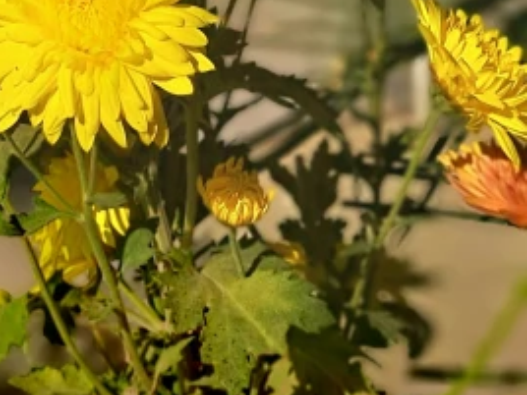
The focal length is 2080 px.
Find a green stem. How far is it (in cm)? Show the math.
Pixel: (107, 266)
Edges: (71, 132), (146, 390)
Span in the image = sqrt((146 - 71)^2 + (390 - 132)^2) = 269 px
True span ≈ 6.6 cm
Depth = focal length * true span / span in the image = 2080 * 6.6 / 269 = 51.0 cm
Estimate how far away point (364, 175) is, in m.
0.574
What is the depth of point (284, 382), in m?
0.549
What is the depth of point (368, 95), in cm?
59.1
